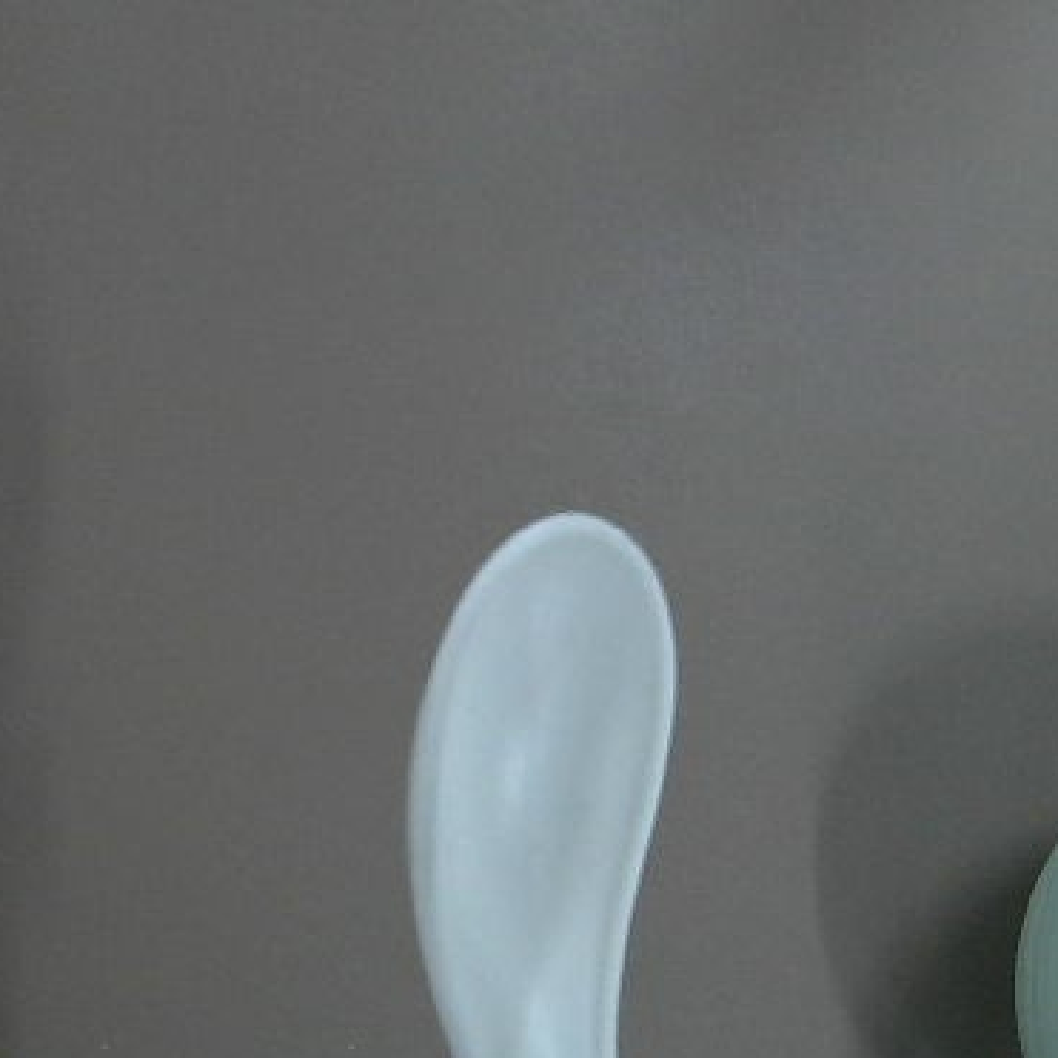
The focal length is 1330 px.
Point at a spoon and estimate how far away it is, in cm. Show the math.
Pixel: (543, 740)
Edges: (415, 909), (629, 923)
Apparent span = sqrt((629 - 415)^2 + (923 - 909)^2) = 214 px
True span: about 2.6 cm
Depth = focal length * true span / apparent span = 1330 * 2.6 / 214 = 16.2 cm
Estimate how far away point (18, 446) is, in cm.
28.2
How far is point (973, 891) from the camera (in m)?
0.327
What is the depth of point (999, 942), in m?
0.326
